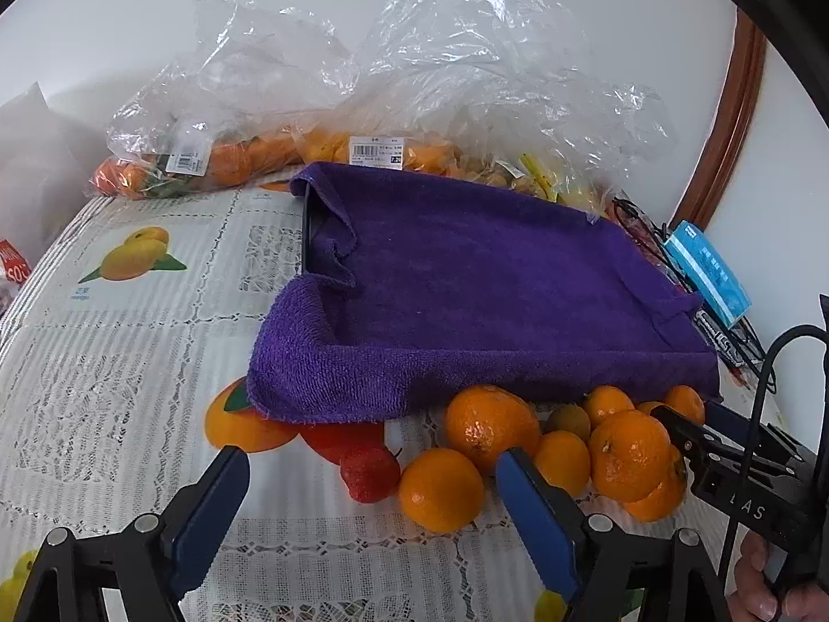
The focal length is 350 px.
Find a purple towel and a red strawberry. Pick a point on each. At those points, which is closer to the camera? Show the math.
Purple towel: pixel (437, 287), depth ≈ 22.3 cm
Red strawberry: pixel (371, 473), depth ≈ 12.3 cm
Compare the depths: 12.3 < 22.3
Answer: red strawberry
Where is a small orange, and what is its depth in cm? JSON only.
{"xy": [440, 488], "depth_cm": 11.8}
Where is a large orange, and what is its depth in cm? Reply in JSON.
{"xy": [488, 421], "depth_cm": 12.9}
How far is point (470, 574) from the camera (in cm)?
11.9
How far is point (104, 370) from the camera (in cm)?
14.8
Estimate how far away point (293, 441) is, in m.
0.146
